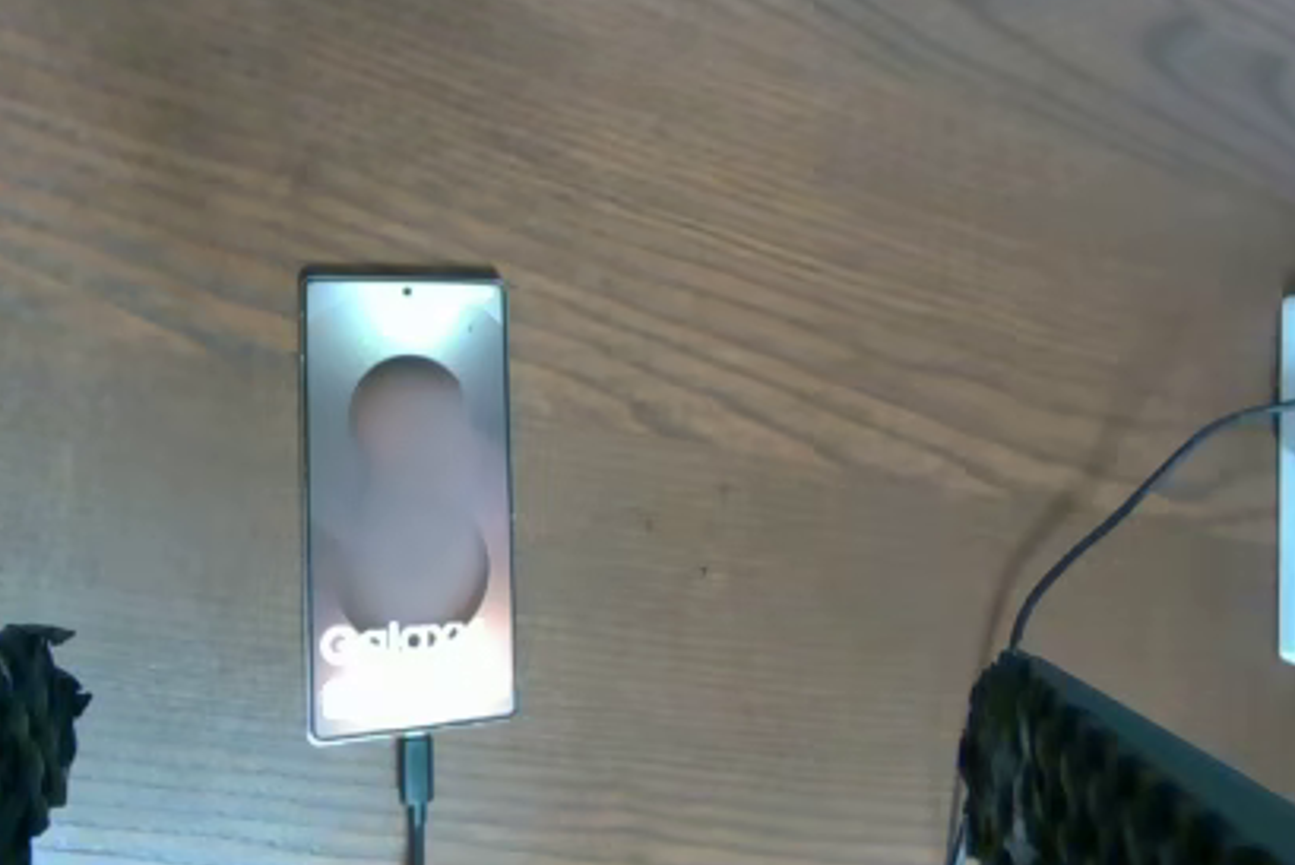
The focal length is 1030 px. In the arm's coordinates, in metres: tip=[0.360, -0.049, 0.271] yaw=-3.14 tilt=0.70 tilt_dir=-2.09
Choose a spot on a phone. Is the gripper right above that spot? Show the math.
Phone: at (400, 331)
Spot straight below the gripper: (189, 549)
Gap right in the image ≈ 0.068 m
Gap up in the image ≈ 0.079 m
Image right, in the arm's axes = (cos(yaw), sin(yaw)) = (cos(-3.14), sin(-3.14)) = (-1.000, -0.002)
Image up, in the arm's axes = (-sin(yaw), cos(yaw)) = (0.002, -1.000)
Move = gap right × image right + gap up × image up = 0.068 × (-1.000, -0.002) + 0.079 × (0.002, -1.000) = (-0.068, -0.079) m
Target = tip + move = (0.360, -0.049) + (-0.068, -0.079) = (0.292, -0.128) m
Length of the move = √((-0.068)² + (-0.079)²) = 0.104 m
Lined up (within 0.02 m)? 0.104 ≥ 0.02, so no
